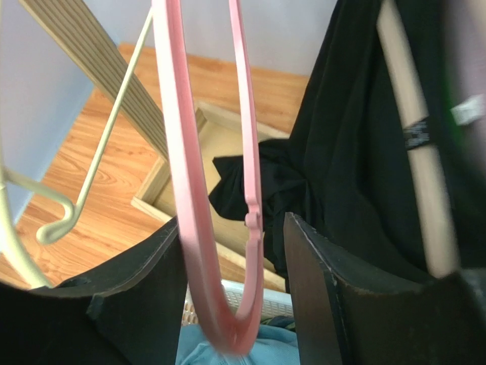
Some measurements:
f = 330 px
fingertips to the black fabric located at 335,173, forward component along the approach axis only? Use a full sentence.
Moving straight along its axis, the tool tip reaches the level of the black fabric located at 335,173 after 15.8 cm.

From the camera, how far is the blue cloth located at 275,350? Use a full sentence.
The blue cloth located at 275,350 lies at roughly 38.7 cm from the camera.

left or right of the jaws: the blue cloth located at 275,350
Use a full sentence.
To grasp the blue cloth located at 275,350, the jaws have to slide right.

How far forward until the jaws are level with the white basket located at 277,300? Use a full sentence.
Measured along the approach axis, the fingertips are short of the white basket located at 277,300 by 7.2 cm.

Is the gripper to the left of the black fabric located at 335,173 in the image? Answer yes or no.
Yes

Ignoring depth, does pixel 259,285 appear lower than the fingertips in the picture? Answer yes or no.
Yes.

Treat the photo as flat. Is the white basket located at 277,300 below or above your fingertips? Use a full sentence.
The white basket located at 277,300 appears below the fingertips in the photo.

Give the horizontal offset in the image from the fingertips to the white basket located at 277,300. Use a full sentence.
Seen from the wrist camera, the white basket located at 277,300 is offset from the fingertips by 5.2 cm to the right.

